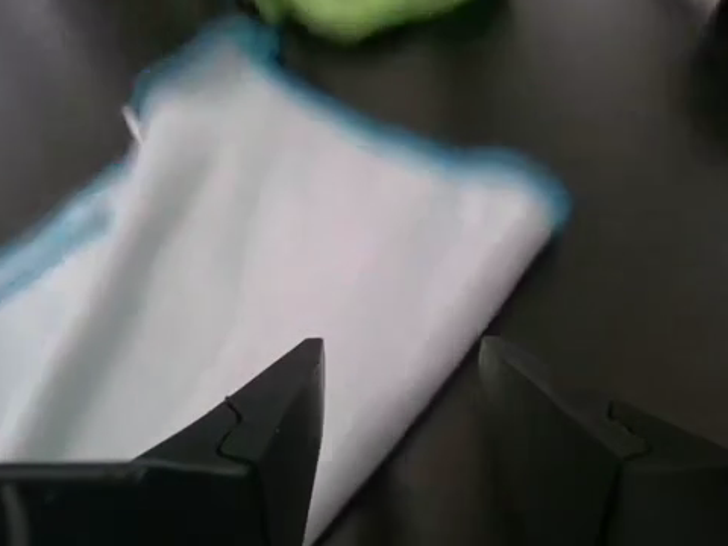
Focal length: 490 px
| point (707,314) depth estimate (inches) | 5.6 |
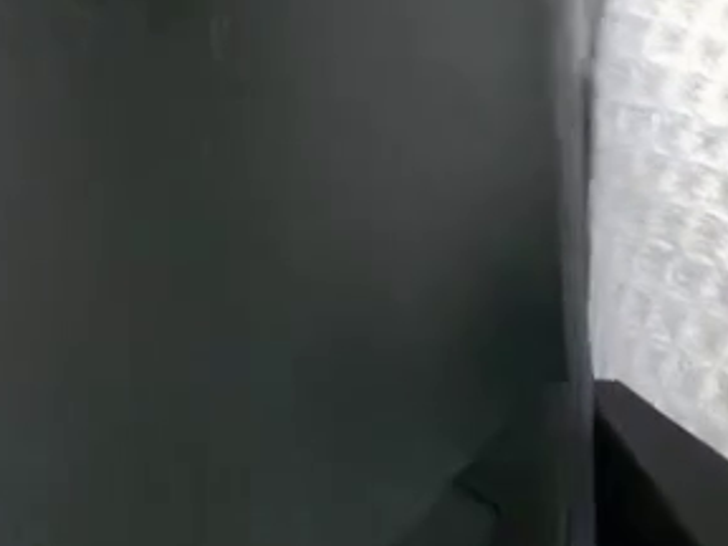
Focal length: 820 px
| point (554,410) depth estimate (inches) | 3.6 |
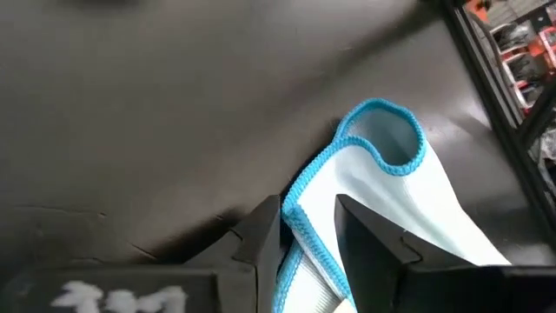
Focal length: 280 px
| point (347,214) depth estimate (inches) | 3.5 |
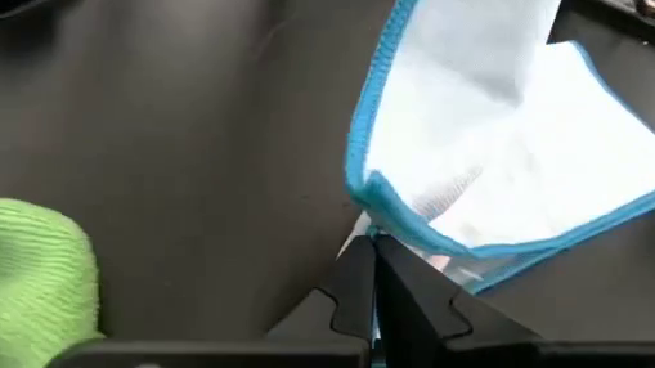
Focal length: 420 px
| point (586,224) depth estimate (inches) | 10.4 |
